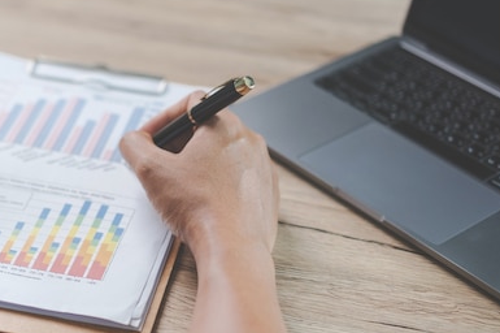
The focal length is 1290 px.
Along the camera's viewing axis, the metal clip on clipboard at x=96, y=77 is 1.10 metres out.
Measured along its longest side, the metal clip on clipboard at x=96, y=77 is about 0.12 metres.
